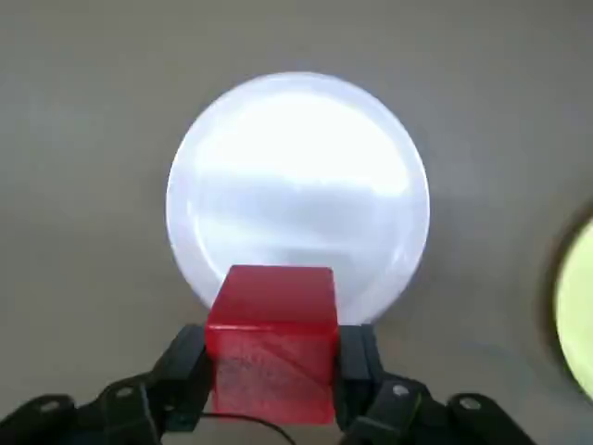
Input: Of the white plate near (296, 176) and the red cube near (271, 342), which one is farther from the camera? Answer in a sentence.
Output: Between the red cube near (271, 342) and the white plate near (296, 176), the object deeper in the scene is the white plate.
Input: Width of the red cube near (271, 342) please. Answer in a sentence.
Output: The width across the red cube near (271, 342) works out to 4.4 centimetres.
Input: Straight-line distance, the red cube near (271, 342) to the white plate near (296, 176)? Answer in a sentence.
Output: In the real scene, the red cube near (271, 342) and the white plate near (296, 176) are separated by 15.5 centimetres, point to point.
